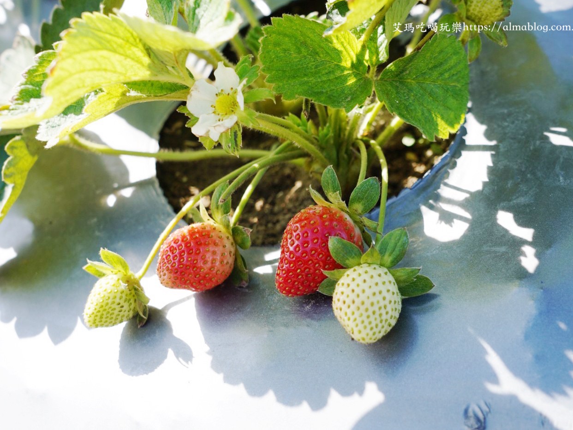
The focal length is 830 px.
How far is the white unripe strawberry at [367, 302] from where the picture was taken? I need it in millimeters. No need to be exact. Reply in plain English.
Roughly 267 millimetres.
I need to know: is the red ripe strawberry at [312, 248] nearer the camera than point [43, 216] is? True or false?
True
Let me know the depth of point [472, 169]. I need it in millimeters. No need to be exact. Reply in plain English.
Roughly 324 millimetres.
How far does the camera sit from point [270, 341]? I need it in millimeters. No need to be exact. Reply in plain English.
About 293 millimetres from the camera.
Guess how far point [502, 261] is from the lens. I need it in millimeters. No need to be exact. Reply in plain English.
I'd say 291 millimetres.
